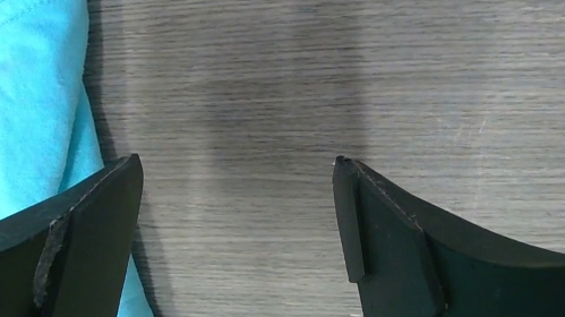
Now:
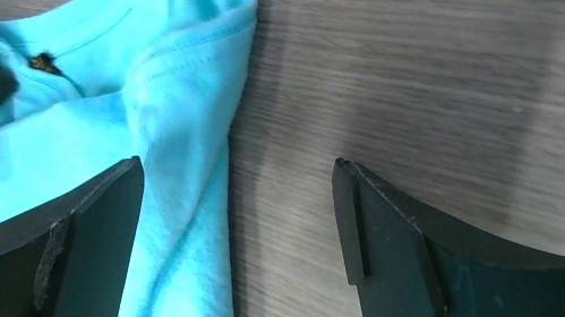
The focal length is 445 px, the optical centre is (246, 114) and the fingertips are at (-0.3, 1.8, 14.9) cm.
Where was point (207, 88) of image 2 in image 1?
[54, 28]
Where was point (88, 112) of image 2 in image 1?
out of view
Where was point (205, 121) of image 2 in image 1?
[60, 60]
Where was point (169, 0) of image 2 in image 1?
out of view
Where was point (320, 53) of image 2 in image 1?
out of view
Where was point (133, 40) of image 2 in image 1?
out of view
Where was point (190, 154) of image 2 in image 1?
[51, 96]
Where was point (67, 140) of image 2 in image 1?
out of view
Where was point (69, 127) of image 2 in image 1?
out of view
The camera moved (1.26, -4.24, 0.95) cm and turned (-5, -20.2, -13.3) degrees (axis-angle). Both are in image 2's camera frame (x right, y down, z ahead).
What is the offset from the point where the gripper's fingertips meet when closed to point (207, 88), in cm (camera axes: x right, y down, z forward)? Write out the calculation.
In image 1: (54, 28)
Lens distortion: small
Corrected for the turn = (54, 28) rotated by (5, 20.2, 13.3) degrees = (245, -28)
Shift in y = -28 − 88 = -116 px
Pixels from centre = -28 − 114 = -142 px
Depth = (focal length × move down − pixels from centre × move ahead) ÷ shift = (445 × (-4.24) − (-142) × 0.95) ÷ (-116) = (-1886.8 − (-134.9)) ÷ (-116) = -1751.9 ÷ (-116) = 15.1 cm
Right of the camera = (x − centre x) × depth ÷ focal length = (207 − 246) × 15.1 ÷ 445 = -1.3 cm
Down from the camera = (y − centre y) × depth ÷ focal length = (88 − 114) × 15.1 ÷ 445 = -0.9 cm
Offset = (right, down, depth) − fingertips = (-1.3, -0.9, 15.1) − (-0.3, 1.8, 14.9) = (-1.0, -2.7, 0.2) cm
Between the fingers? no
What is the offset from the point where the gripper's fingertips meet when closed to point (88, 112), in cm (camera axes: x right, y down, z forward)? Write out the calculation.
In image 1: out of view, so can't triangulate
Depth by eye ≈ 19.4 cm
Right of the camera = (x − centre x) × depth ÷ focal length = (88 − 246) × 19.4 ÷ 445 = -6.9 cm
Down from the camera = (y − centre y) × depth ÷ focal length = (112 − 114) × 19.4 ÷ 445 = -0.1 cm
Offset = (right, down, depth) − fingertips = (-6.9, -0.1, 19.4) − (-0.3, 1.8, 14.9) = (-6.6, -1.9, 4.5) cm
Between the fingers? no
